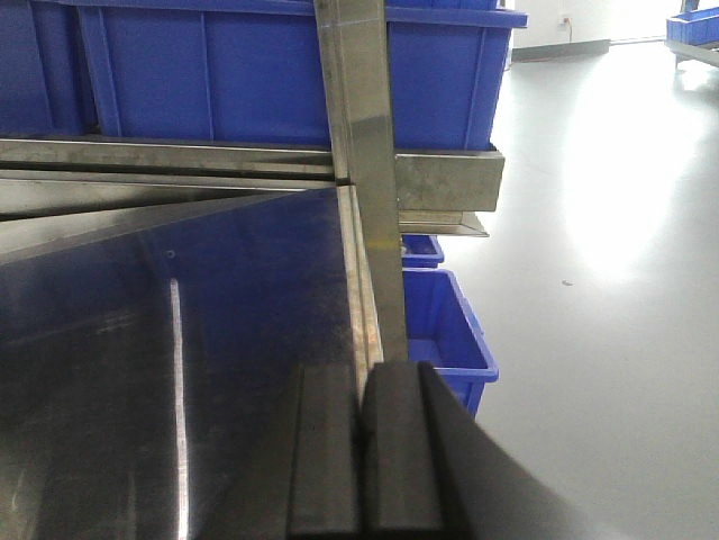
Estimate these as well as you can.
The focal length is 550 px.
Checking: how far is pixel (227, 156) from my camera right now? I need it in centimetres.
58.3 centimetres
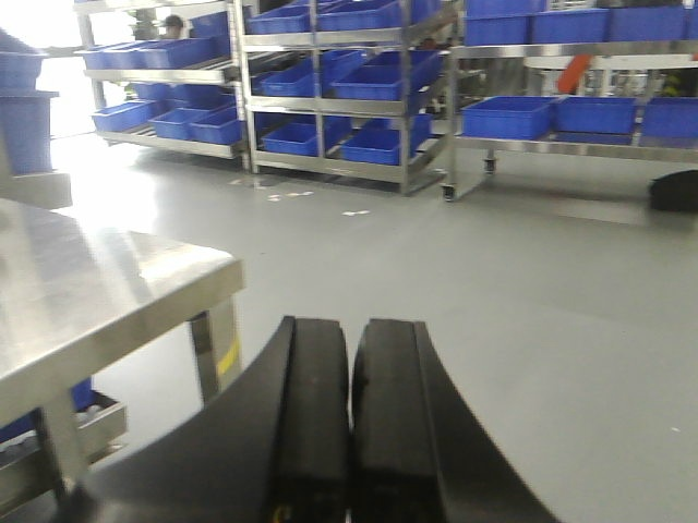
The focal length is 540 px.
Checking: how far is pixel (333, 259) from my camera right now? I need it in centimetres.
244.9 centimetres
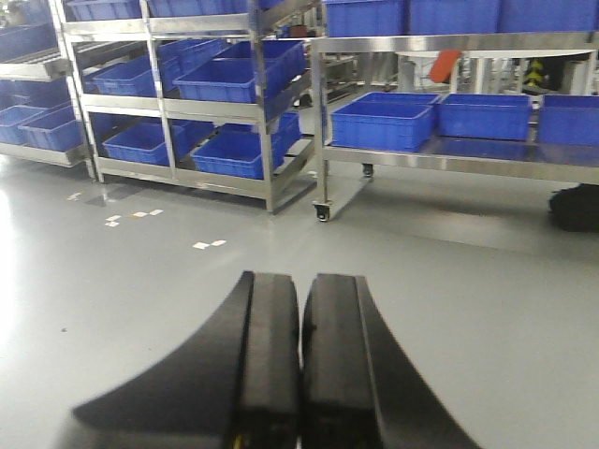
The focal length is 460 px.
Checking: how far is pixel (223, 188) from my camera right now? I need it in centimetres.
248.7 centimetres
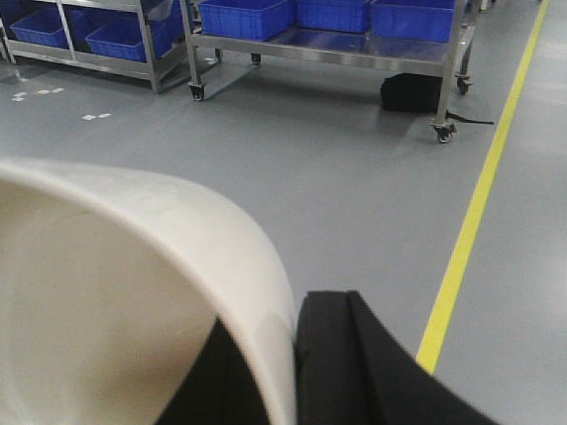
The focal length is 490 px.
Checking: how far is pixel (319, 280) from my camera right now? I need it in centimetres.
156.8 centimetres
